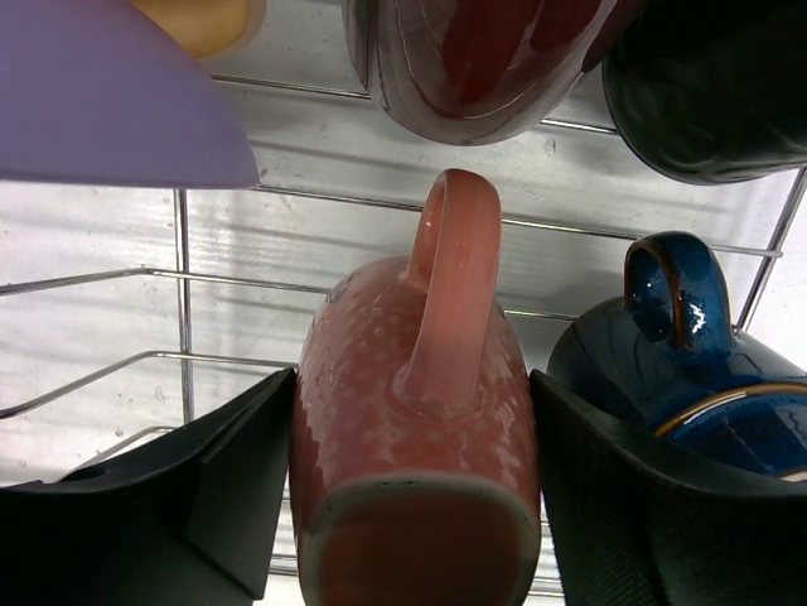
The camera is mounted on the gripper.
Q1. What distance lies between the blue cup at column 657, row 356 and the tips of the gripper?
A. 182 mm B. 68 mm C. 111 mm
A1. B. 68 mm

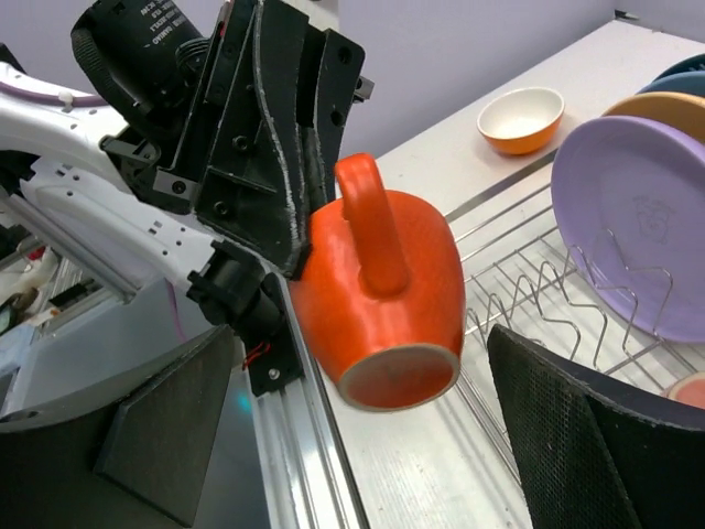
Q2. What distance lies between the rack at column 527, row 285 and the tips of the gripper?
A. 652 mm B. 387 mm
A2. B. 387 mm

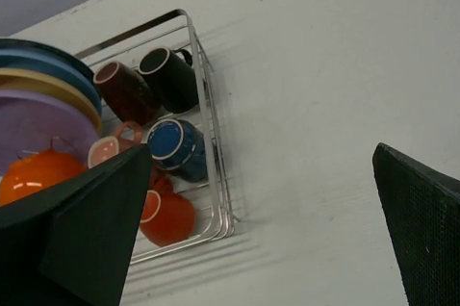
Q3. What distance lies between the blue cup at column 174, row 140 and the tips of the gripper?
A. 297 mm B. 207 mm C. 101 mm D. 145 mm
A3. A. 297 mm

